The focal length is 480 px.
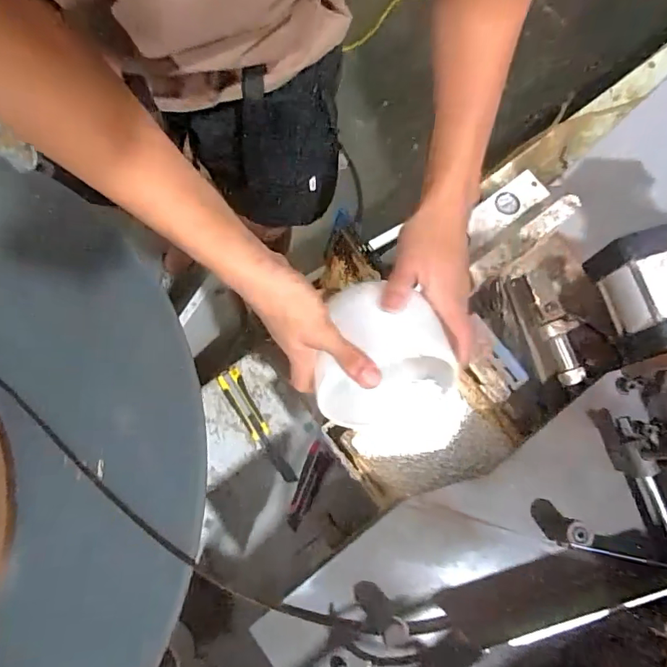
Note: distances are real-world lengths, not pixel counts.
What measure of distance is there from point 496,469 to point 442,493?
2.38 inches

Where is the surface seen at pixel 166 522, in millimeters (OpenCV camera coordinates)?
(-164, 186, 461)

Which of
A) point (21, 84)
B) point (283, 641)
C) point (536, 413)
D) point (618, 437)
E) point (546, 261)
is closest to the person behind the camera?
point (21, 84)

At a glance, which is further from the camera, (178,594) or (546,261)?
(546,261)

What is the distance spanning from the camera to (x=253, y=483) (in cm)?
79.0

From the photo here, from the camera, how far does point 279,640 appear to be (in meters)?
0.44

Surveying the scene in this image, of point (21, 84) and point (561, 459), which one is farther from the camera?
point (561, 459)

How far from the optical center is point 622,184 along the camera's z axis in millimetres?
736

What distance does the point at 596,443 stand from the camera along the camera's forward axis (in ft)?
1.66

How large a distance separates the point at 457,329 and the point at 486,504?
181mm

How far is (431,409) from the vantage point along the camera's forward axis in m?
0.59

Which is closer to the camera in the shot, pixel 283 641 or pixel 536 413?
pixel 283 641

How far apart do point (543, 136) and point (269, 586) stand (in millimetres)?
982

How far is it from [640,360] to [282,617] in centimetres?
44.0

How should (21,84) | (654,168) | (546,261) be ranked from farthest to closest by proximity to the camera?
(546,261) → (654,168) → (21,84)

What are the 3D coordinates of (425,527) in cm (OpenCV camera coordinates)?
(9.2, 19.9, 48.6)

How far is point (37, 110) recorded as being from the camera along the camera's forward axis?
35.5 centimetres

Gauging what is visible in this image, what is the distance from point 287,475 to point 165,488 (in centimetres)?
34.0

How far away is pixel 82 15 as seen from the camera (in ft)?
1.31

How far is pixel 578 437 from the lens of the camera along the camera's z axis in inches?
19.94

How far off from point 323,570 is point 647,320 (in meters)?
0.41

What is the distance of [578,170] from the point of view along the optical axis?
0.81m

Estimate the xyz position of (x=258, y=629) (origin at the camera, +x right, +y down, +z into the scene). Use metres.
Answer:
(-0.072, 0.282, 0.445)
